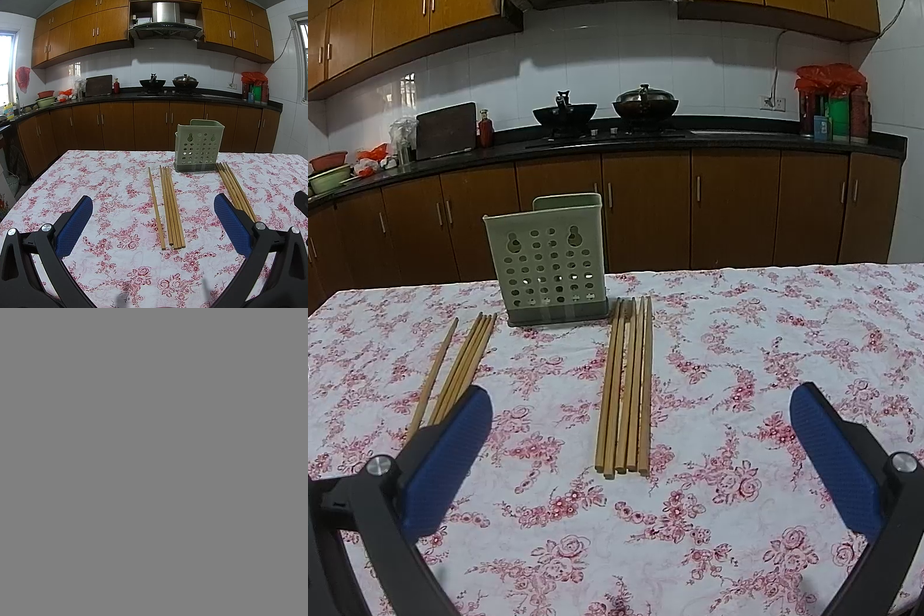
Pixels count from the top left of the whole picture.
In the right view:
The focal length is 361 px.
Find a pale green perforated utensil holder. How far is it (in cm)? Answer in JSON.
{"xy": [552, 270], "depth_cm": 39.8}
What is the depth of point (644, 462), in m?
0.243
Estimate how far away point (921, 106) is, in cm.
119.2
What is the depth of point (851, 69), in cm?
156.9
